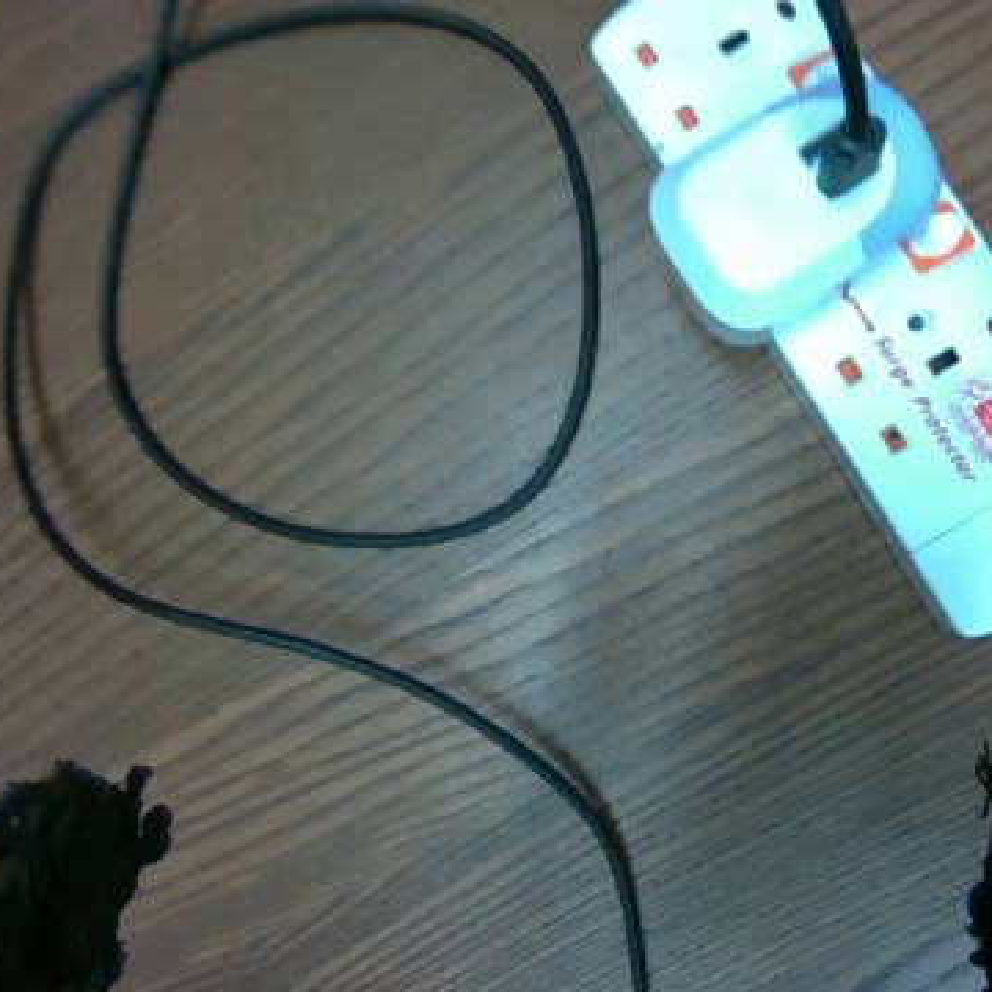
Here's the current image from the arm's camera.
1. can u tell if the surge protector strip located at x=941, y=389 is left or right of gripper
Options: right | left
right
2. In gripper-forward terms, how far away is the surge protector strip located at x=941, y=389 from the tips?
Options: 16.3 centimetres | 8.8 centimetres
16.3 centimetres
